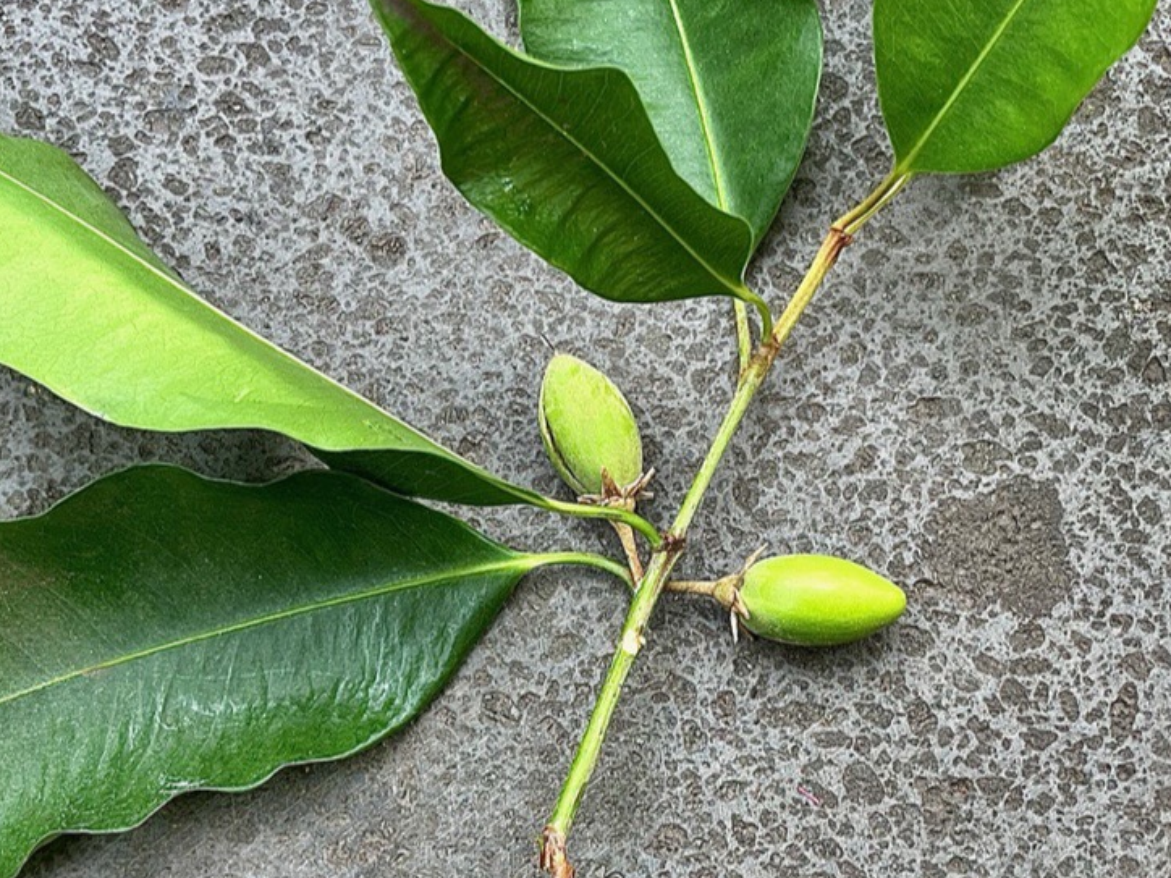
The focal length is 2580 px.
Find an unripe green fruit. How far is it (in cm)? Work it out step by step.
Position in the image: (811, 600)
Opposite edges: (717, 595), (906, 603)
Size in the image = sqrt((906 - 717)**2 + (603 - 595)**2) = 189 px
Actual size ~ 2.3 cm
Depth = focal length * actual size / size in the image = 2580 * 2.3 / 189 = 31.4 cm
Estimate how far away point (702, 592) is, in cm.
31.7
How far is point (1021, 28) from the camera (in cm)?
28.8
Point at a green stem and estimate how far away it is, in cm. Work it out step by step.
Position in the image: (691, 506)
Opposite edges: (547, 830), (893, 172)
Size in the image = sqrt((893 - 547)**2 + (830 - 172)**2) = 743 px
Actual size ~ 9.1 cm
Depth = focal length * actual size / size in the image = 2580 * 9.1 / 743 = 31.6 cm
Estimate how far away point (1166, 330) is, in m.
0.329
